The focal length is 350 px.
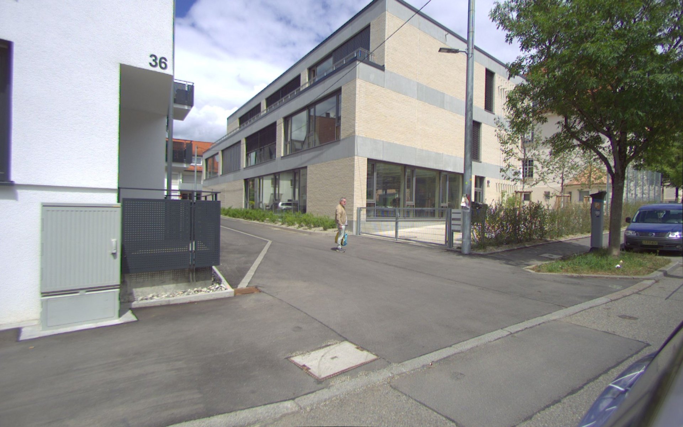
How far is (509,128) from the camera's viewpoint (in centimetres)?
1542

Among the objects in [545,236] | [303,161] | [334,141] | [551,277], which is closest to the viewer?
[551,277]

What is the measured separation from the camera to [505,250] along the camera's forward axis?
11.3 metres

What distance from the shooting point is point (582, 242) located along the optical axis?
13.8 metres

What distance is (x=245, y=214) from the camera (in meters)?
25.6

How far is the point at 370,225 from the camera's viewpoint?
1720cm

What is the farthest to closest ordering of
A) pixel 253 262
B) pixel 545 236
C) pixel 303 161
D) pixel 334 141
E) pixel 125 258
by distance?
pixel 303 161
pixel 334 141
pixel 545 236
pixel 253 262
pixel 125 258

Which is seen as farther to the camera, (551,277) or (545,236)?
(545,236)

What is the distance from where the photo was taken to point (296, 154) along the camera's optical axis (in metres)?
22.0

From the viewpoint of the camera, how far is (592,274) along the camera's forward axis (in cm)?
782

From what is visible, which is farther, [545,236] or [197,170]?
[197,170]

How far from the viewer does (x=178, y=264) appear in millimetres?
5378

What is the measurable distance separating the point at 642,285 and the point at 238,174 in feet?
99.6

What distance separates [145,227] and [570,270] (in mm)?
8763

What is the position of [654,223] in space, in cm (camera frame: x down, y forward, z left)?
(50, 1255, -1128)

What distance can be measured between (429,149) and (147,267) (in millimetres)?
17661

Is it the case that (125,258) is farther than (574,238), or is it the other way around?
(574,238)

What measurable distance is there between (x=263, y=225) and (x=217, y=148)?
21.5 m

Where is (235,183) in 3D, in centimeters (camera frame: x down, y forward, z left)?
(-241, 3340, 958)

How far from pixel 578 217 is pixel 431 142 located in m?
8.07

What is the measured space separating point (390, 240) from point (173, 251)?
32.8 ft

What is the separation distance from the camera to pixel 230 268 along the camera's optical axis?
7.88m

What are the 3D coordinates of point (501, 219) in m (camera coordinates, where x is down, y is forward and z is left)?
(0.32, 11.83, -5.52)
